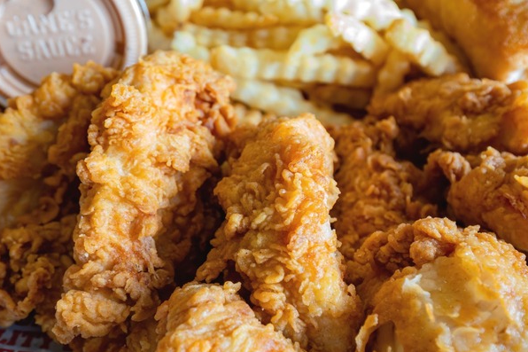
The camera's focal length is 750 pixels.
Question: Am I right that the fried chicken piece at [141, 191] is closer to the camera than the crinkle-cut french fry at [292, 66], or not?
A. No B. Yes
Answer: B

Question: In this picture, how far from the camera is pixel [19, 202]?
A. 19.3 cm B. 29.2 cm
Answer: B

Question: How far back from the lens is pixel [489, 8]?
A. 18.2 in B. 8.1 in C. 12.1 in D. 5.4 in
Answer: C

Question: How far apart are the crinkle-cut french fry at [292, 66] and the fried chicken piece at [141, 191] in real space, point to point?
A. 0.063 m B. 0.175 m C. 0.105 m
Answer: C

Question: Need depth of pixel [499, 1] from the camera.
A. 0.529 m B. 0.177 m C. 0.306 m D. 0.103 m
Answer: C

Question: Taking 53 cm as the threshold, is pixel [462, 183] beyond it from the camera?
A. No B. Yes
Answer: A

